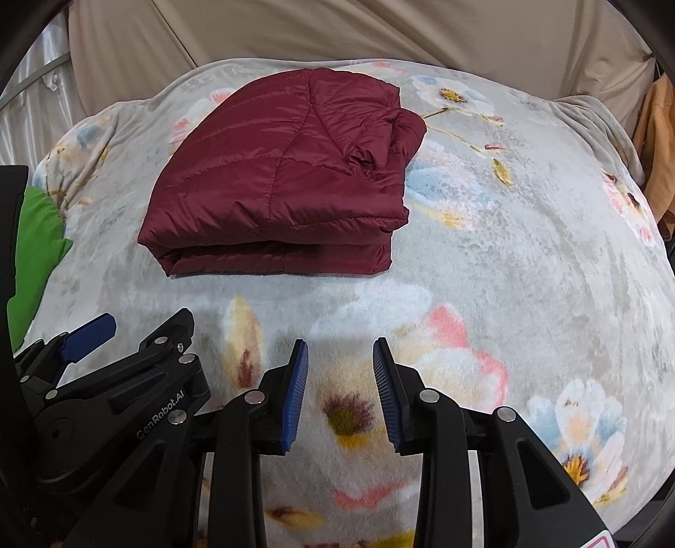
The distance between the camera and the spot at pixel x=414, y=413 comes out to 73 mm.
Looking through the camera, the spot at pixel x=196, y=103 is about 422 mm away.
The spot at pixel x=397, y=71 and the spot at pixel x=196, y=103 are 453 mm apart.
